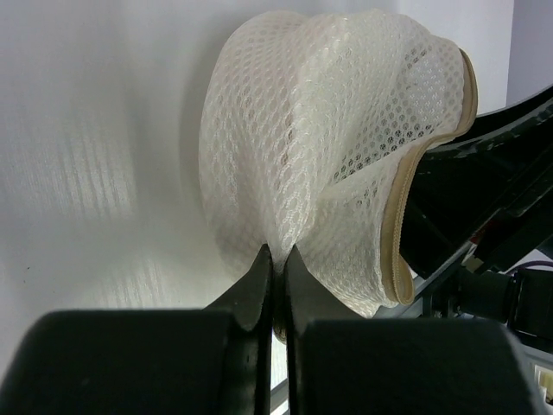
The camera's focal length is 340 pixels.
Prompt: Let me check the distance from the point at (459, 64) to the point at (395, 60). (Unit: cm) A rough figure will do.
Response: 3 cm

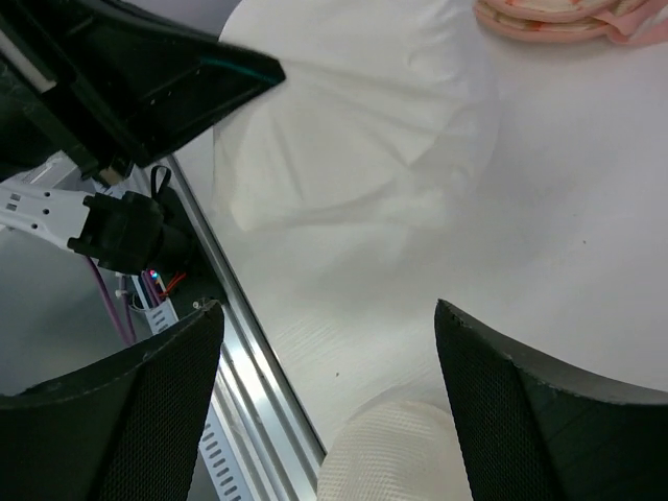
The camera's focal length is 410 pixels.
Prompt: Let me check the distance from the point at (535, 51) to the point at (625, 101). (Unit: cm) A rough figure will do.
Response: 11 cm

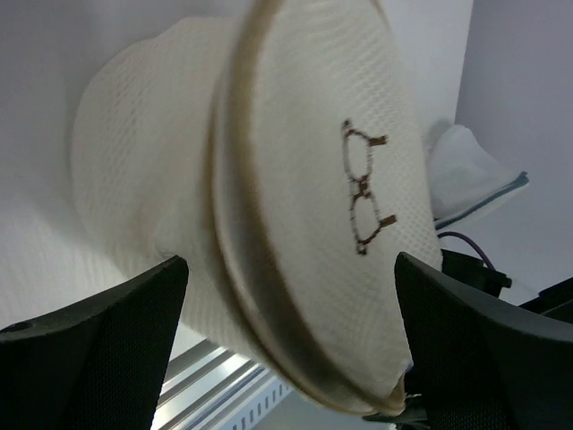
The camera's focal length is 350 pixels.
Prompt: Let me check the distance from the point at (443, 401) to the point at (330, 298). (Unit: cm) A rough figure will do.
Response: 5 cm

